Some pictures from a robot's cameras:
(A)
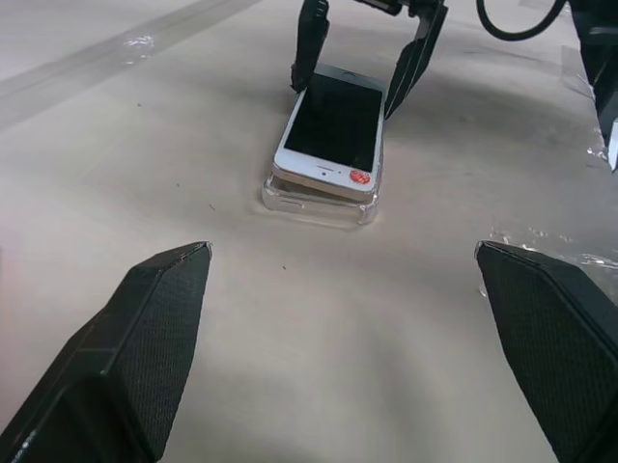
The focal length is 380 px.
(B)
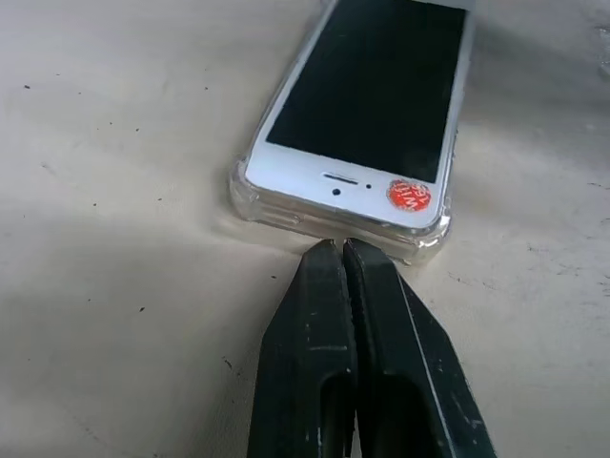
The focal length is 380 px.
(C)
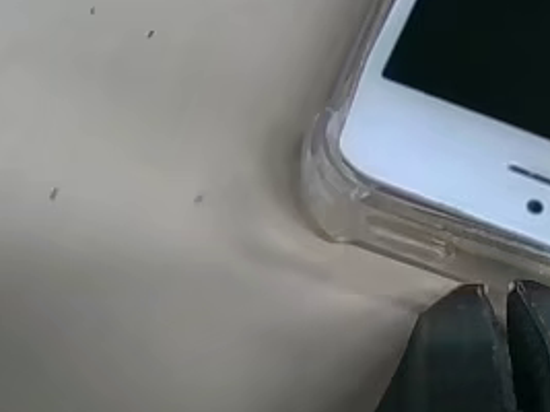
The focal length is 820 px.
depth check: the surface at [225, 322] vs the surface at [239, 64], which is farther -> The surface at [239, 64].
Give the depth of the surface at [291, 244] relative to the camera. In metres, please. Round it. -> 0.11 metres.
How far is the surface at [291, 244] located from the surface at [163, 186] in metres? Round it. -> 0.02 metres.
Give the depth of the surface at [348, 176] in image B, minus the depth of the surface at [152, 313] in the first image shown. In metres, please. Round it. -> 0.04 metres.
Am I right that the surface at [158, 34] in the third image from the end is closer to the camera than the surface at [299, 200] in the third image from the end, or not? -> No.
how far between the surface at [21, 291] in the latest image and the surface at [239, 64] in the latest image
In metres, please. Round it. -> 0.04 metres.
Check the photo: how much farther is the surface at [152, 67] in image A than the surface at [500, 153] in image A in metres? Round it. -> 0.04 metres.
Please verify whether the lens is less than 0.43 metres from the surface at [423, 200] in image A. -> Yes.
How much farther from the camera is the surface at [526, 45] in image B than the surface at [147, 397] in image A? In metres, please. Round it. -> 0.10 metres.
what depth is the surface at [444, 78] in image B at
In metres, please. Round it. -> 0.13 metres.
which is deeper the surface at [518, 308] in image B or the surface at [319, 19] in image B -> The surface at [319, 19] in image B.
